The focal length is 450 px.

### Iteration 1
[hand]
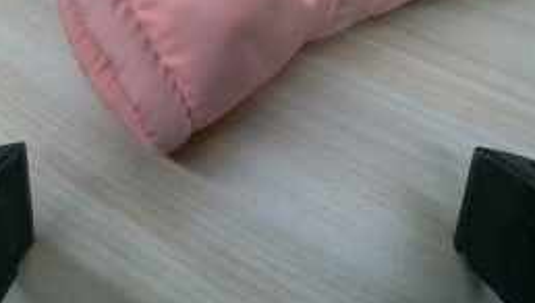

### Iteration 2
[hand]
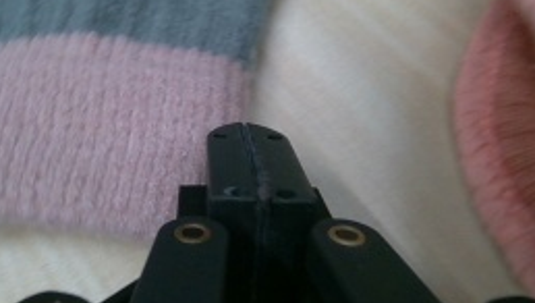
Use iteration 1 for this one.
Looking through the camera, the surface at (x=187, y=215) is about 10 cm away.
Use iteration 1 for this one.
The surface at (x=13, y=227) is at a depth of 7 cm.
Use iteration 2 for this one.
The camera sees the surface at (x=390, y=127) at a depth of 13 cm.
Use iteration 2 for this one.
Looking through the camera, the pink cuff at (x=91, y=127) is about 12 cm away.
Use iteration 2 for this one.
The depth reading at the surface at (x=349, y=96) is 13 cm.
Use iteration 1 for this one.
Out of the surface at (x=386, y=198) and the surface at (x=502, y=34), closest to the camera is the surface at (x=386, y=198).
